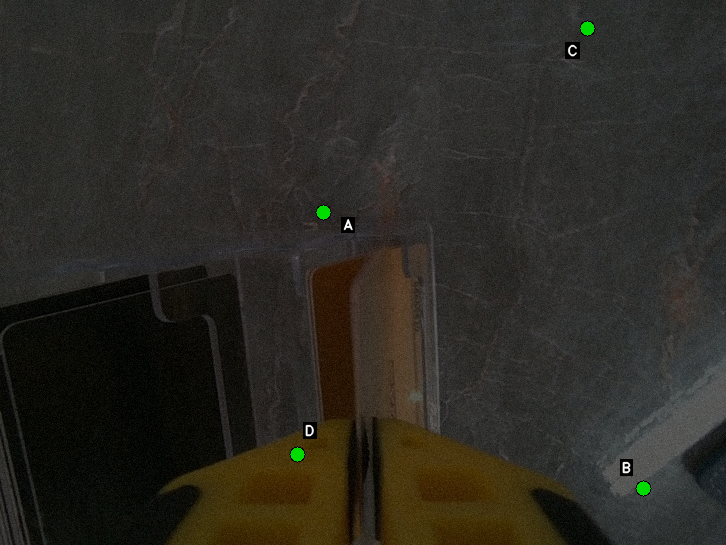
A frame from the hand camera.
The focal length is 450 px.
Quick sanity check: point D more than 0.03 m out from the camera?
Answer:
yep
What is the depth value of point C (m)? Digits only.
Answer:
0.133
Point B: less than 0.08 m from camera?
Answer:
nope
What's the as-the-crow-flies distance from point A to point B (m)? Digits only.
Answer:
0.150
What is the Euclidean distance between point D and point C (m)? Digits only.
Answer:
0.143
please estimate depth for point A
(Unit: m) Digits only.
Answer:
0.161
